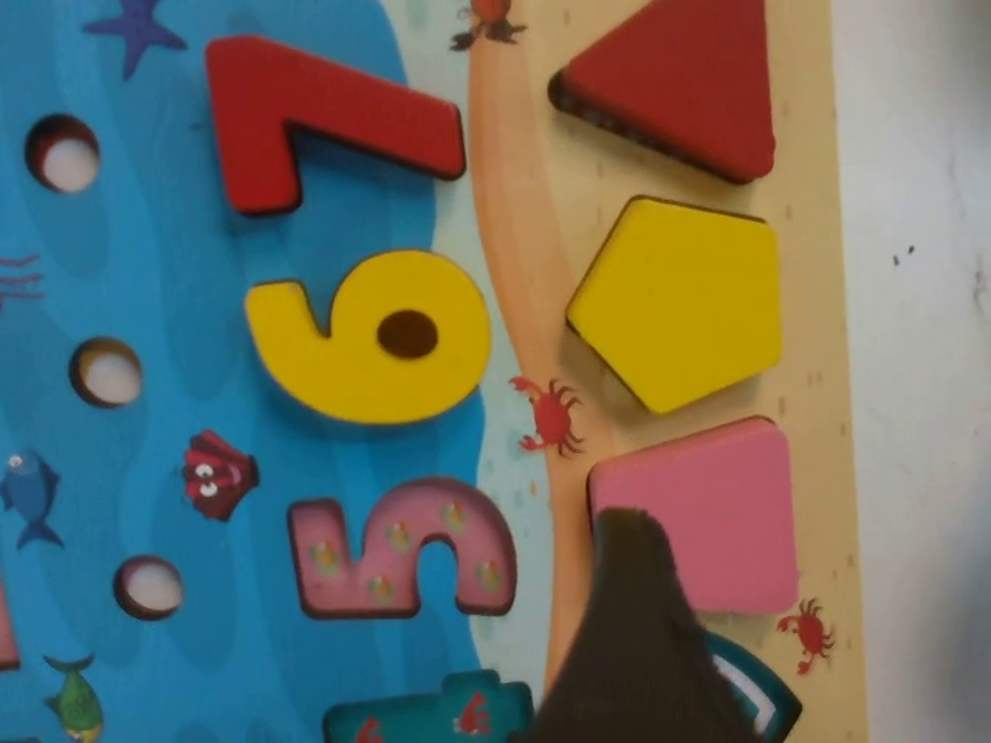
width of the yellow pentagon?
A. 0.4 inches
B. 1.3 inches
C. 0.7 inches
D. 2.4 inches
B. 1.3 inches
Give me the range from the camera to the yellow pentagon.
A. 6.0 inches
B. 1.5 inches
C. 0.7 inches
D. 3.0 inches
A. 6.0 inches
